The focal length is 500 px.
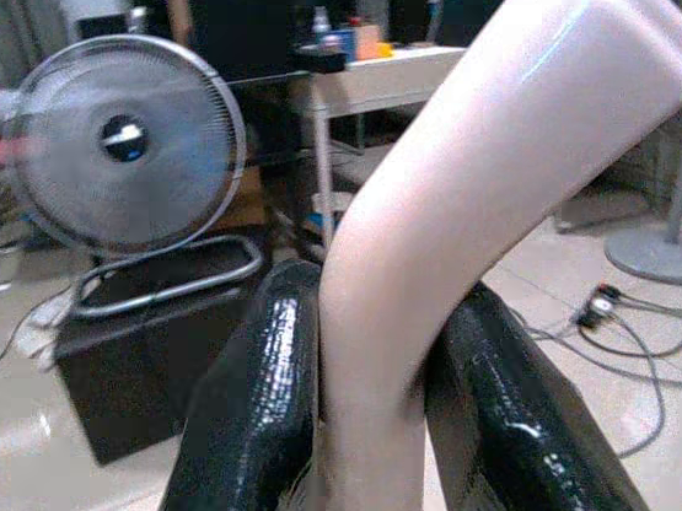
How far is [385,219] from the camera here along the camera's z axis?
0.07 m

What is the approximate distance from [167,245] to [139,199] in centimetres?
10.3

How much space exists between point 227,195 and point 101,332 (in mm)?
351

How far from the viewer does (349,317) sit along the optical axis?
0.07 meters

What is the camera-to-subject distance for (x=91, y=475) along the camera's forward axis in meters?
0.98

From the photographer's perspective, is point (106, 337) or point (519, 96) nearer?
point (519, 96)

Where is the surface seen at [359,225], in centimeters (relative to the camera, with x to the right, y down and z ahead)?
(0.3, -0.4, 7.2)

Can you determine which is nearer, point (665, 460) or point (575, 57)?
point (575, 57)

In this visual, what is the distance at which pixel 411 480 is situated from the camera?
94 millimetres

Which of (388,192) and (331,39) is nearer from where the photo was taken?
(388,192)

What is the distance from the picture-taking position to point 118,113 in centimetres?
90.4

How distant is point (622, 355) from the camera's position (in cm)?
118.6

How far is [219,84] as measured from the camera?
0.97 m

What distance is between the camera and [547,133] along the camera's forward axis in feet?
0.21

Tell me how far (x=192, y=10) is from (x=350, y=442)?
3.826ft

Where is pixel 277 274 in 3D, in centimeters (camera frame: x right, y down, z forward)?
(-1.1, 0.3, 8.1)

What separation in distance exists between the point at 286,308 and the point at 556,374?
0.04 m
